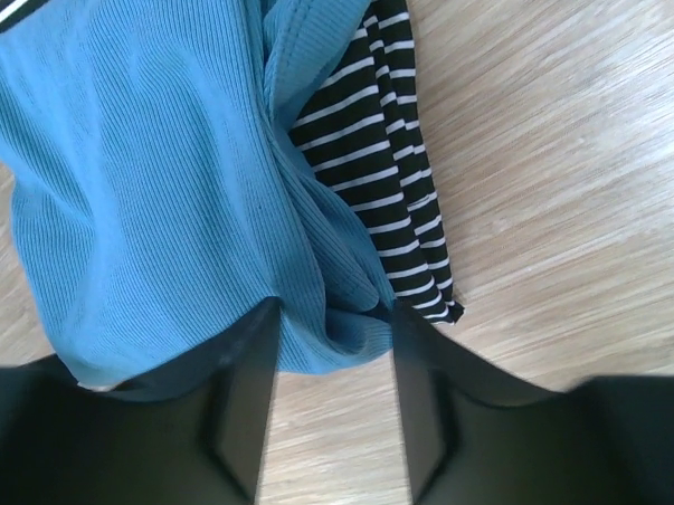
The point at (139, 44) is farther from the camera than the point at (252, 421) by 2 in.
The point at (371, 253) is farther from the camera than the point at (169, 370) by 3 in.
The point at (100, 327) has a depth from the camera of 7 in.
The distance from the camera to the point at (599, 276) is 7 in.
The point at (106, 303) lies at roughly 7 in from the camera.
